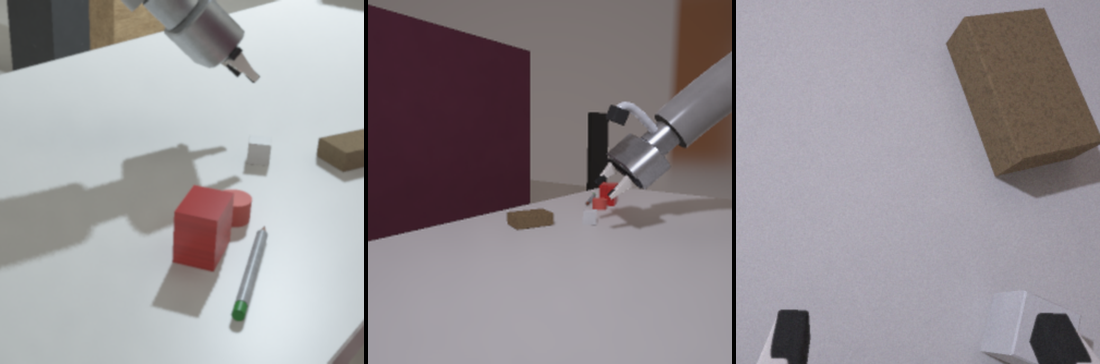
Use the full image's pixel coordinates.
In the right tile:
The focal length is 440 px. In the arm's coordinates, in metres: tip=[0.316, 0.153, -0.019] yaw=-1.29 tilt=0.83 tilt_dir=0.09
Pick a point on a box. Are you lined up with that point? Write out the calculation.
Box: at (1020, 90)
Where the gripper would land if it went straight down: (856, 323)
Error right in the picture ≈ 0.070 m
Error up in the picture ≈ 0.104 m
Picture right, in the arm's axes = (cos(yaw), sin(yaw)) = (cos(-1.29), sin(-1.29)) = (0.277, -0.961)
Picture up, in the arm's axes = (-sin(yaw), cos(yaw)) = (0.961, 0.277)
Move = error right · picture right + error up · picture up = 0.070 · (0.277, -0.961) + 0.104 · (0.961, 0.277) = (0.119, -0.038) m
New position = tip + move = (0.316, 0.153) + (0.119, -0.038) = (0.435, 0.115) m
Distance to move = √(0.119² + (-0.038)²) = 0.125 m
Lined up (within 0.02 m)? 0.125 ≥ 0.02, so no
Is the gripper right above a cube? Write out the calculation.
Cube: at (1017, 326)
Where the gripper would land if it went straight down: (856, 323)
Error right in the picture ≈ 0.057 m
Error up in the picture ≈ 0.000 m
Picture right, in the arm's axes = (cos(yaw), sin(yaw)) = (cos(-1.29), sin(-1.29)) = (0.277, -0.961)
Picture up, in the arm's axes = (-sin(yaw), cos(yaw)) = (0.961, 0.277)
Move = error right · picture right + error up · picture up = 0.057 · (0.277, -0.961) + 0.000 · (0.961, 0.277) = (0.016, -0.055) m
New position = tip + move = (0.316, 0.153) + (0.016, -0.055) = (0.332, 0.098) m
Distance to move = √(0.016² + (-0.055)²) = 0.057 m
Lined up (within 0.02 m)? 0.057 ≥ 0.02, so no
